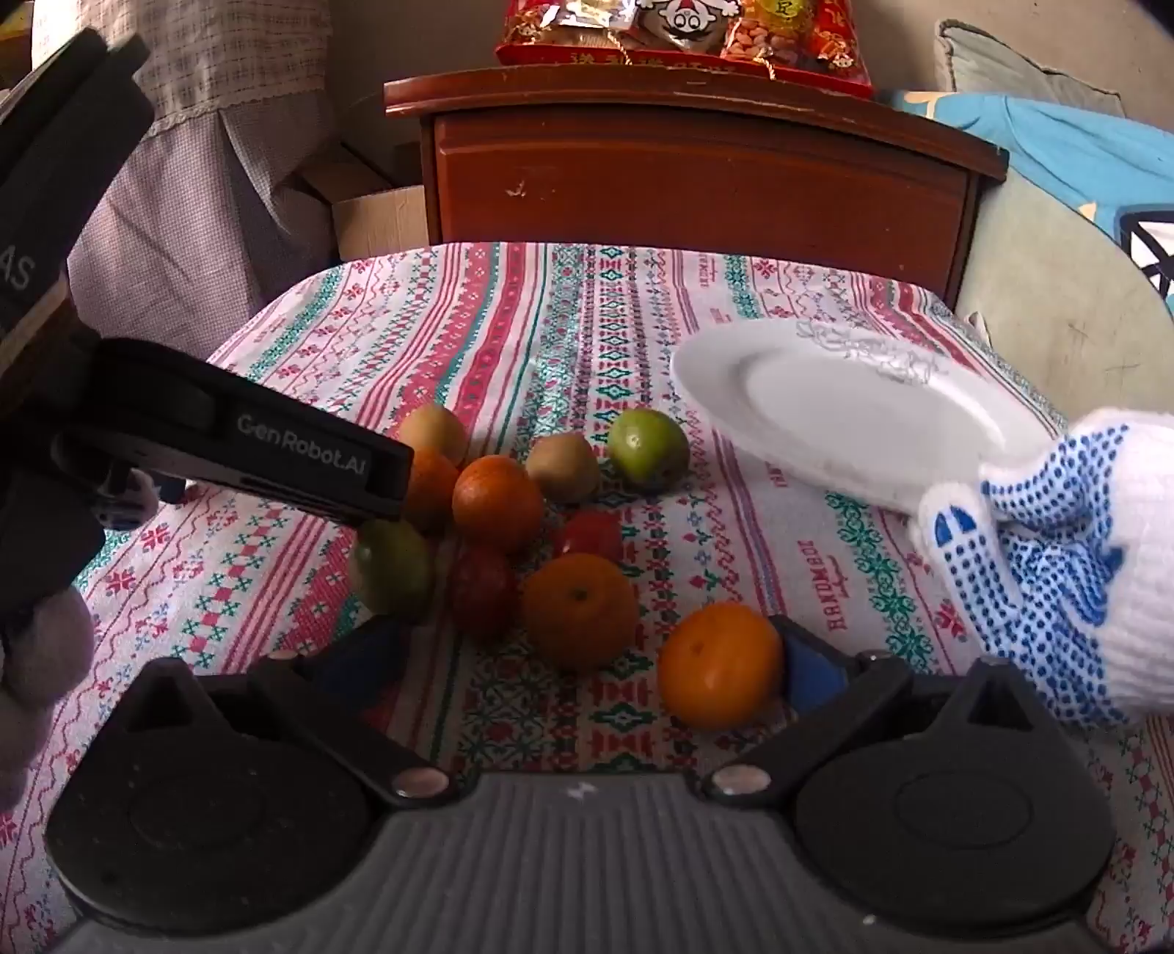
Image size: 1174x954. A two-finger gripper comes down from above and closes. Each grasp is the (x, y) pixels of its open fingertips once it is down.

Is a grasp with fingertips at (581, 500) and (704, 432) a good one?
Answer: No

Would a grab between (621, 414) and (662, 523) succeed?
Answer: Yes

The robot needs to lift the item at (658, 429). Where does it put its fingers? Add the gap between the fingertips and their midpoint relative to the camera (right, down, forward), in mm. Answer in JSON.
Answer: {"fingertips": [[566, 432], [736, 487]], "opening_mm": 72, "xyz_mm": [26, -14, 210]}

